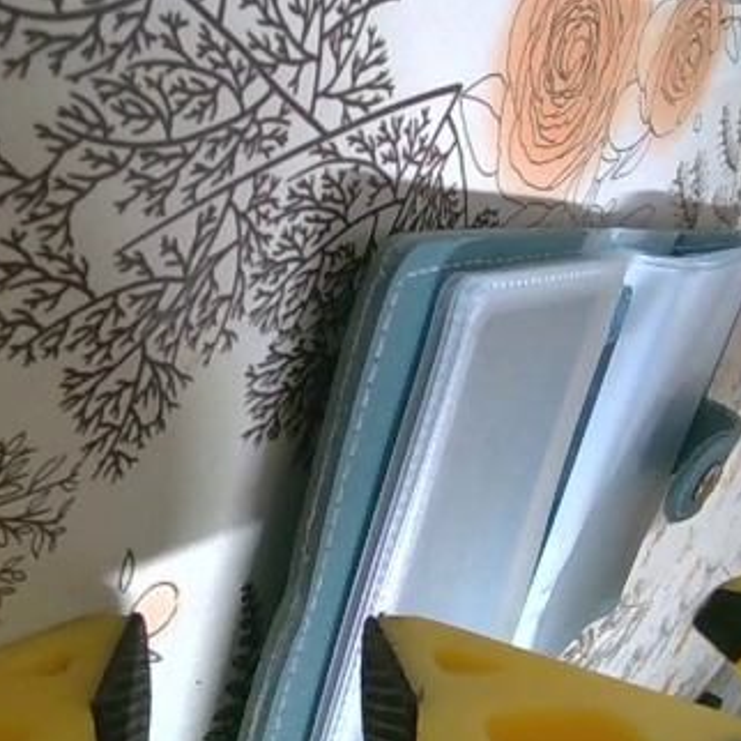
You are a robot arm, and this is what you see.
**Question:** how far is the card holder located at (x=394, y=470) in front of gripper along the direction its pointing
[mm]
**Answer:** 17

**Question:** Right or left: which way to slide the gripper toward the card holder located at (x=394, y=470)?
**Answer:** right

